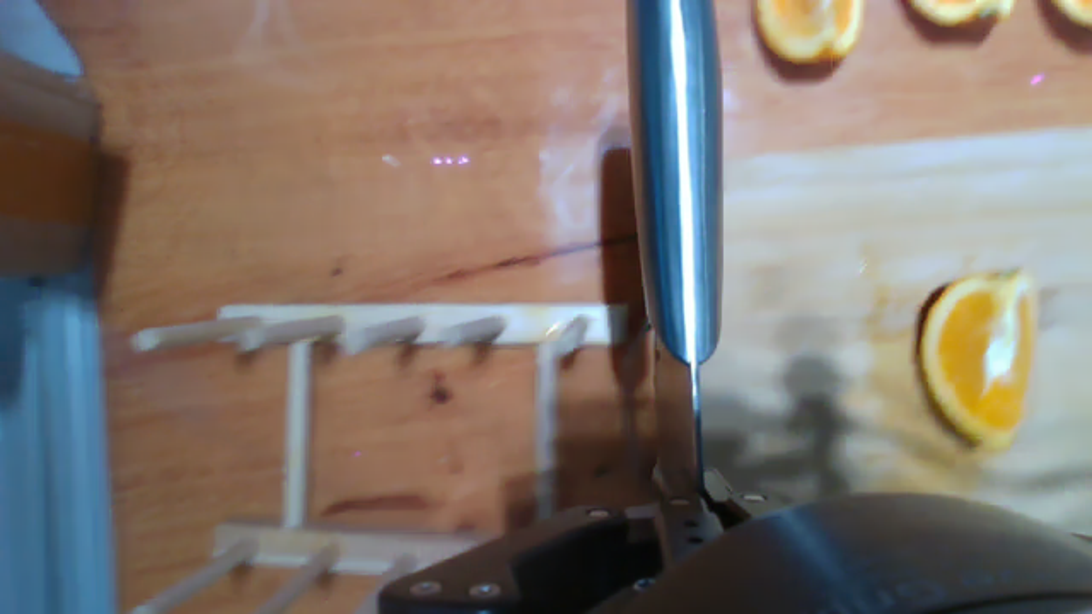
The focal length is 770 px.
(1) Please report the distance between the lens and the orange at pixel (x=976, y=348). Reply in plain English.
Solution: Estimated at 34.4 cm.
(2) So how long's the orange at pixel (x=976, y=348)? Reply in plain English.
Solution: My estimate is 7.6 cm.
